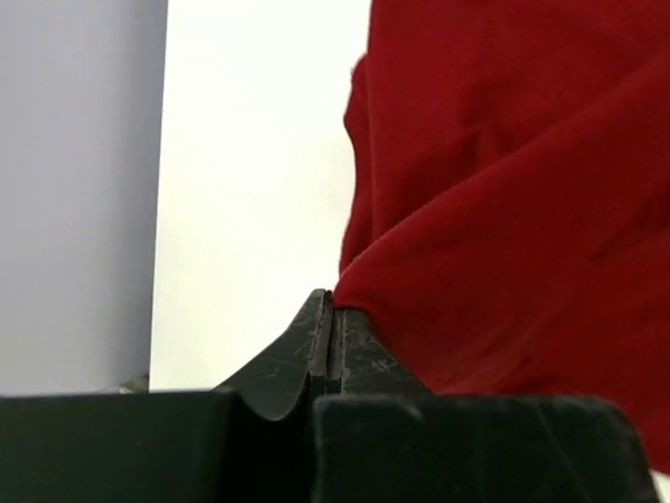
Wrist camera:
Question: Give the depth of the spot at (581, 106) relative to the camera. (in centimetres) Return JSON.
Answer: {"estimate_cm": 23.5}

Question: Estimate the true distance between the spot at (595, 229) and the spot at (4, 170). (in centimetres) Return JSON.
Answer: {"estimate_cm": 41.1}

Question: What's the range from the camera to the spot at (64, 279)? (in centimetres) Return JSON.
Answer: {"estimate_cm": 46.2}

Question: What's the camera's distance to the spot at (284, 187)? (in centimetres) Return JSON.
Answer: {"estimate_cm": 36.7}

Question: Work out how far the spot at (595, 229) is from the camera's viewpoint. (in centimetres) Return JSON.
Answer: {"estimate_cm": 22.1}

